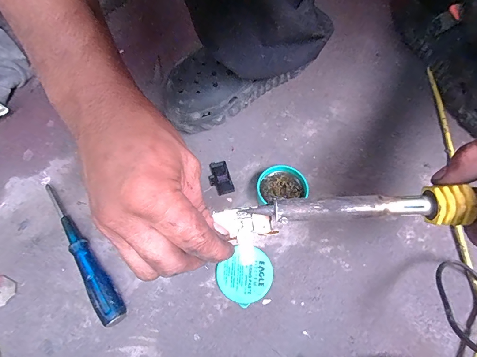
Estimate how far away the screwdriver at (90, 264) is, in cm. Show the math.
Edges: (48, 183), (118, 323)
Real size parallel to the image plane ≈ 18.6 cm
Size in pixels = sqrt((118 - 48)^2 + (323 - 183)^2) = 157 px
Focal length ≈ 310 px
Depth = focal length * real size / size in pixels = 310 * 18.6 / 157 = 36.7 cm
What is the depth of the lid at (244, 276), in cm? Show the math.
Edges: (266, 254), (224, 296)
Real size parallel to the image plane ≈ 6.7 cm
Size in pixels = sqrt((266 - 224)^2 + (296 - 254)^2) = 59 px
Depth = focal length * real size / size in pixels = 310 * 6.7 / 59 = 35.2 cm
